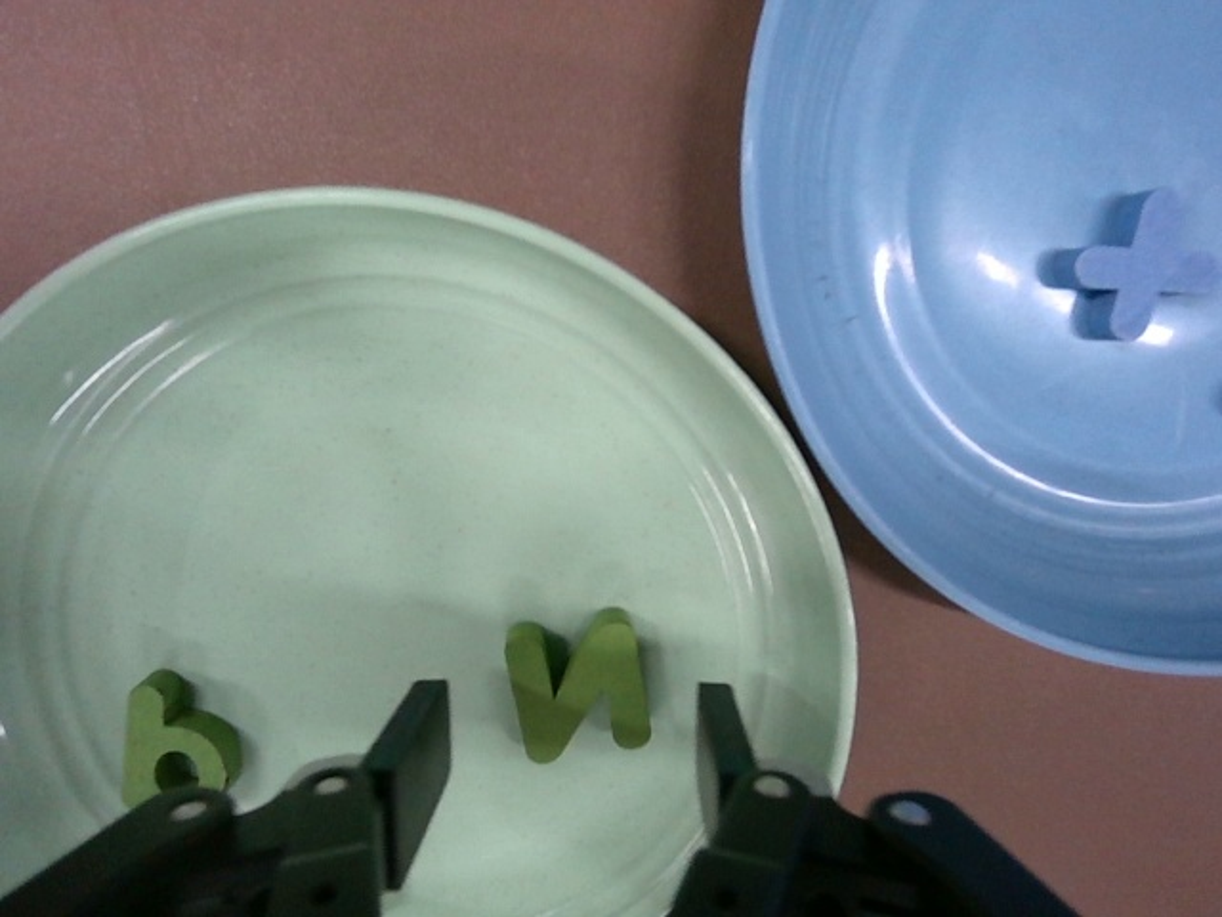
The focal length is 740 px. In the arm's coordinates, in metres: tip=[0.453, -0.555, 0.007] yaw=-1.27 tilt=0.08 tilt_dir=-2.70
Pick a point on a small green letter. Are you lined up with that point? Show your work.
Small green letter: at (558, 688)
Going straight down, the gripper lands at: (570, 743)
Offset right in the image: about -0.002 m
Offset up in the image: about 0.012 m
Image right, in the arm's axes = (cos(yaw), sin(yaw)) = (cos(-1.27), sin(-1.27)) = (0.296, -0.955)
Image up, in the arm's axes = (-sin(yaw), cos(yaw)) = (0.955, 0.296)
Move = offset right * image right + offset up * image up = -0.002 * (0.296, -0.955) + 0.012 * (0.955, 0.296) = (0.011, 0.005) m
New position = tip + move = (0.453, -0.555) + (0.011, 0.005) = (0.464, -0.550) m
Length of the move = sqrt(0.011^2 + 0.005^2) = 0.012 m
Lined up (within 0.02 m)? 0.012 < 0.02, so yes
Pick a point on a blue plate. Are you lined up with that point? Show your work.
Blue plate: at (944, 144)
Going straight down, the gripper lands at: (570, 743)
Offset right in the image: about 0.080 m
Offset up in the image: about 0.126 m
Image right, in the arm's axes = (cos(yaw), sin(yaw)) = (cos(-1.27), sin(-1.27)) = (0.296, -0.955)
Image up, in the arm's axes = (-sin(yaw), cos(yaw)) = (0.955, 0.296)
Move = offset right * image right + offset up * image up = 0.080 * (0.296, -0.955) + 0.126 * (0.955, 0.296) = (0.144, -0.039) m
New position = tip + move = (0.453, -0.555) + (0.144, -0.039) = (0.597, -0.594) m
Length of the move = sqrt(0.144^2 + (-0.039)^2) = 0.149 m
Lined up (within 0.02 m)? 0.149 >= 0.02, so no
